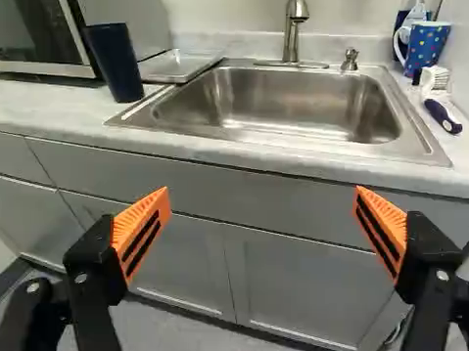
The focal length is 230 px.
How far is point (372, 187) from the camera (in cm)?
37.0
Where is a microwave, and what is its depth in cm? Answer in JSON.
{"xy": [17, 8], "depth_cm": 57.2}
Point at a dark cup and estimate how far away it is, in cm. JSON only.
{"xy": [116, 62], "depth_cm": 51.0}
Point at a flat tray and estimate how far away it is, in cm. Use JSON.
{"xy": [177, 64], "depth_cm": 79.2}
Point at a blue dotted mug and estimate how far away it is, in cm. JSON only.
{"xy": [424, 45], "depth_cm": 61.0}
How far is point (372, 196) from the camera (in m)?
0.158
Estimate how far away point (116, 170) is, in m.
0.496
